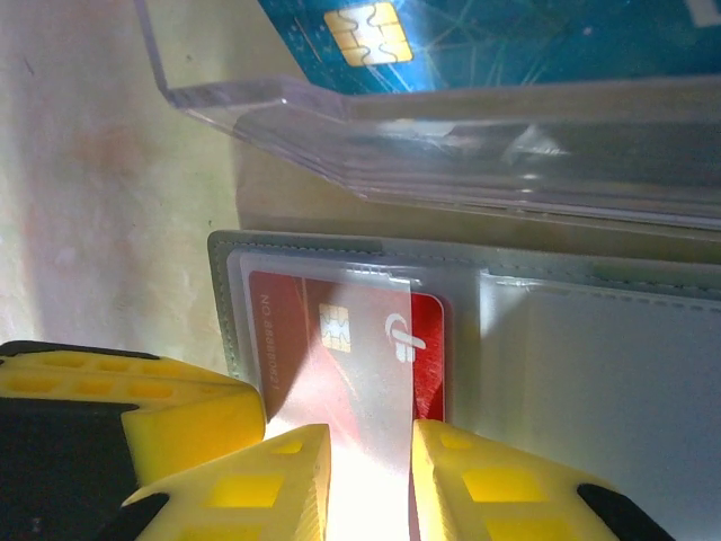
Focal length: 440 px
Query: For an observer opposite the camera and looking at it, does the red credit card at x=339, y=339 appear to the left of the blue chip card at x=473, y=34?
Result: No.
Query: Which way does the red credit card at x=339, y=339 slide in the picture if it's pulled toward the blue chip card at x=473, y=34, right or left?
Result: Right.
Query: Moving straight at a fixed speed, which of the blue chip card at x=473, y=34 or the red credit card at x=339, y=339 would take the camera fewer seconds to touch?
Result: The blue chip card.
